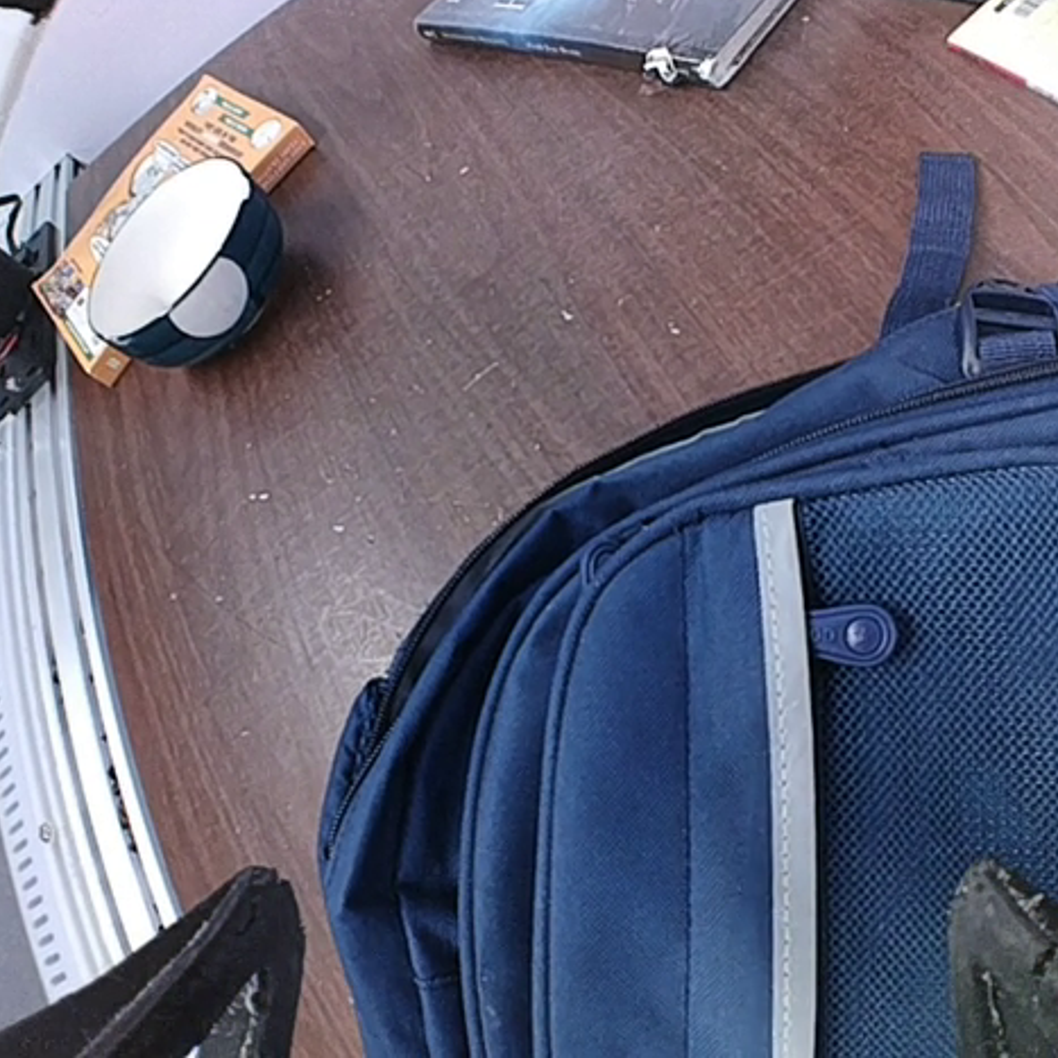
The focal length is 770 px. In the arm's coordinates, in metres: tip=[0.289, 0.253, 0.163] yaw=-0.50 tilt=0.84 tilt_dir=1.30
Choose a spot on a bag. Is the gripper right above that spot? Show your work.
Bag: at (943, 603)
Where the gripper would land: (700, 879)
Offset right in the picture ≈ 0.057 m
Offset up in the picture ≈ 0.055 m
Picture right, in the arm's axes = (cos(yaw), sin(yaw)) = (cos(-0.50), sin(-0.50)) = (0.878, -0.479)
Picture up, in the arm's axes = (-sin(yaw), cos(yaw)) = (0.479, 0.878)
Move = offset right × picture right + offset up × picture up = 0.057 × (0.878, -0.479) + 0.055 × (0.479, 0.878) = (0.076, 0.021) m
New position = tip + move = (0.289, 0.253) + (0.076, 0.021) = (0.365, 0.274) m
Length of the move = √(0.076² + 0.021²) = 0.079 m
Lined up (within 0.02 m)? 0.079 ≥ 0.02, so no
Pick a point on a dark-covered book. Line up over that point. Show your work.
Dark-covered book: at (676, 26)
Where the gripper would land: (700, 879)
Offset right in the picture ≈ 0.008 m, ignoring height (the point only appears left of the landing spot because of the viewpoint)
Offset up in the picture ≈ 0.371 m
Picture right, in the arm's axes = (cos(yaw), sin(yaw)) = (cos(-0.50), sin(-0.50)) = (0.878, -0.479)
Picture up, in the arm's axes = (-sin(yaw), cos(yaw)) = (0.479, 0.878)
Move = offset right × picture right + offset up × picture up = 0.008 × (0.878, -0.479) + 0.371 × (0.479, 0.878) = (0.185, 0.322) m
New position = tip + move = (0.289, 0.253) + (0.185, 0.322) = (0.474, 0.575) m
Length of the move = √(0.185² + 0.322²) = 0.371 m
Lined up before the move (within 0.02 m)? 0.371 ≥ 0.02, so no
